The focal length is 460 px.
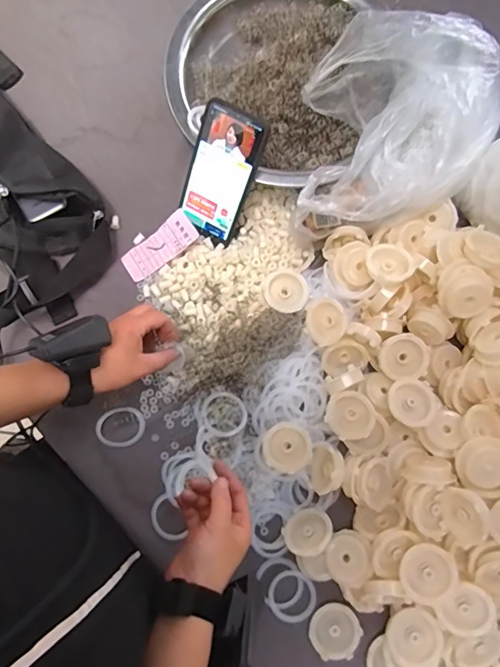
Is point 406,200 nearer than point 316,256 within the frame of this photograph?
Yes

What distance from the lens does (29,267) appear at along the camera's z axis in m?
0.579

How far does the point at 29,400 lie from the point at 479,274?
45.9 cm

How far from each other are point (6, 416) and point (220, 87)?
1.574 ft

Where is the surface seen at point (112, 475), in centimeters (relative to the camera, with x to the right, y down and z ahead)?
(-16.5, 17.0, 55.9)

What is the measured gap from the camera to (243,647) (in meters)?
0.364

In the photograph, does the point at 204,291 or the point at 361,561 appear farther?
the point at 204,291

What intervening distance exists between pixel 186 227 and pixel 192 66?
211 mm

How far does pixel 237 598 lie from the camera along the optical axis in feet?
1.261

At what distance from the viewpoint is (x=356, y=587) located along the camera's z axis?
1.582 ft

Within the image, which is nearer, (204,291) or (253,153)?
(253,153)

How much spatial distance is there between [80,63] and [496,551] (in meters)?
0.783

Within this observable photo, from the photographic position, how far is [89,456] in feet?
1.845

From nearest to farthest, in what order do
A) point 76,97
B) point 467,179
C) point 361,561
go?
point 361,561 < point 467,179 < point 76,97

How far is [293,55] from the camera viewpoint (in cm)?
60.9

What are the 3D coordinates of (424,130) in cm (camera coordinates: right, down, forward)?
(23.1, -26.9, 61.2)

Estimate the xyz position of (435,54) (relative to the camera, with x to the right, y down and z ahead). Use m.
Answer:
(0.208, -0.312, 0.517)

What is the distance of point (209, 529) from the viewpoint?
1.321 ft

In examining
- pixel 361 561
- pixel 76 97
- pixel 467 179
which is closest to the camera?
pixel 361 561

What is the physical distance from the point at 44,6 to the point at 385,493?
0.798 m

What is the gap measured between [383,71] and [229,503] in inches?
19.35

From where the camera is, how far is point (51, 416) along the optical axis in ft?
1.850

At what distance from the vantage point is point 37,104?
2.110 feet
